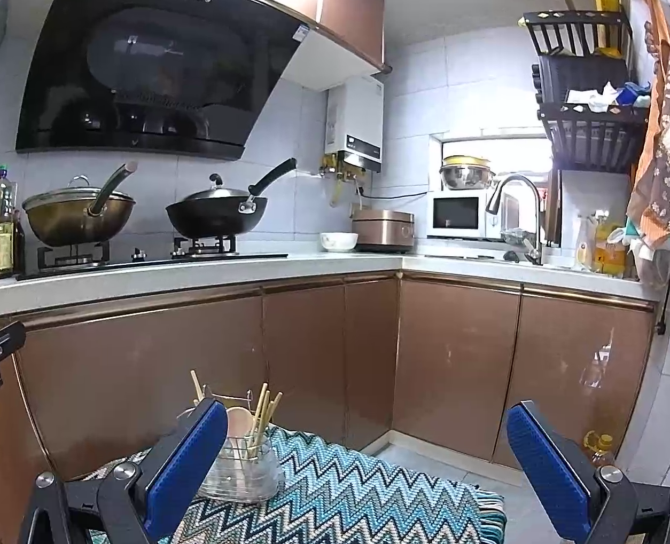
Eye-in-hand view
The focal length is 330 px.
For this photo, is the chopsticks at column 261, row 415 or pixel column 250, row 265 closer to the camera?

chopsticks at column 261, row 415

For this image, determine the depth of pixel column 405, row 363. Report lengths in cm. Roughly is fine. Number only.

119

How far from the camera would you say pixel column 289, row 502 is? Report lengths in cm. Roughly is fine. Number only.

41

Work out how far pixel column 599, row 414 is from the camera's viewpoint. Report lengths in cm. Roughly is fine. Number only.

69

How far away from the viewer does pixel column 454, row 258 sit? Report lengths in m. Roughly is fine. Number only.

1.37

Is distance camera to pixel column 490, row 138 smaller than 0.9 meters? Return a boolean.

false

